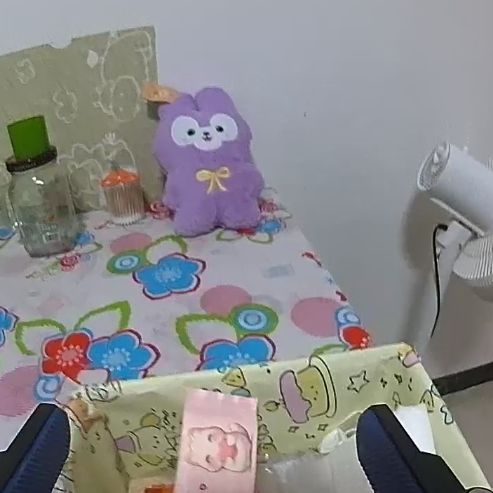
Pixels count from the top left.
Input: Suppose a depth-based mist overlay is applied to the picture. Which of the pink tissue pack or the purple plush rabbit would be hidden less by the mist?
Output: The pink tissue pack.
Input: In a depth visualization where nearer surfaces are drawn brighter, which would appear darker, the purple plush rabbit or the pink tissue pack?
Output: The purple plush rabbit.
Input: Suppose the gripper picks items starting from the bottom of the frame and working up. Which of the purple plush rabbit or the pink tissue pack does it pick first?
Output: The pink tissue pack.
